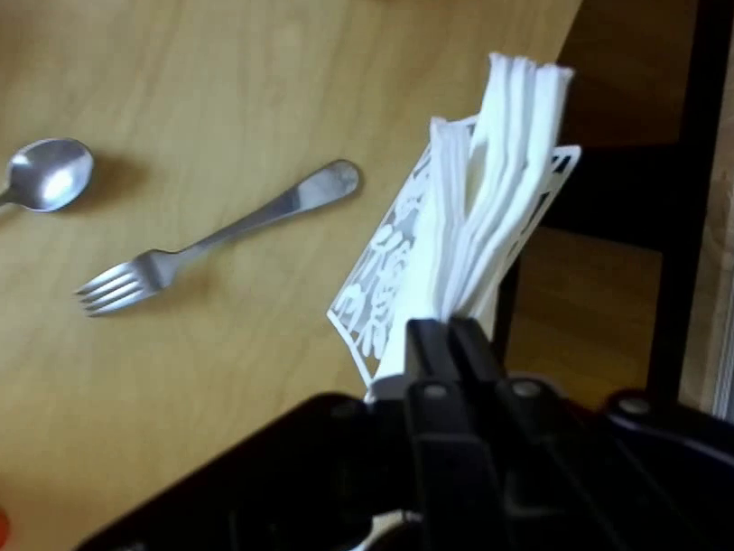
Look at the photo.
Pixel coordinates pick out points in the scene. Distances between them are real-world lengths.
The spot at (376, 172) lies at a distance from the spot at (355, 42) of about 3.4 inches.
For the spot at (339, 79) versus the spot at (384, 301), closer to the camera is the spot at (384, 301).
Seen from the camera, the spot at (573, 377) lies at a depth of 54.0 inches.
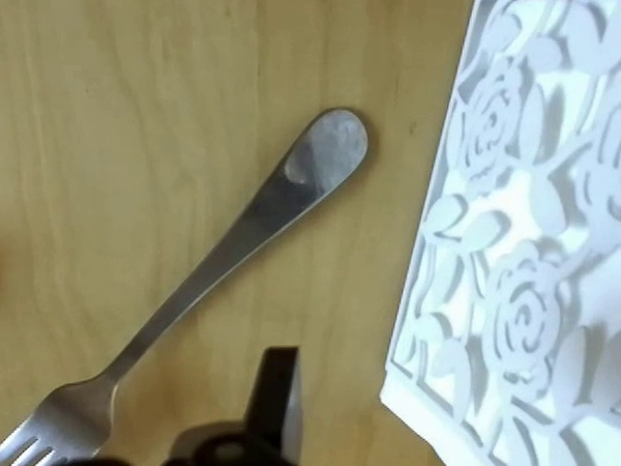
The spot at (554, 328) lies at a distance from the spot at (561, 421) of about 1.0 inches.
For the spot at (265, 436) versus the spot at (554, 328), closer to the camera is the spot at (265, 436).
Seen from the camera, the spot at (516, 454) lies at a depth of 8.2 inches.
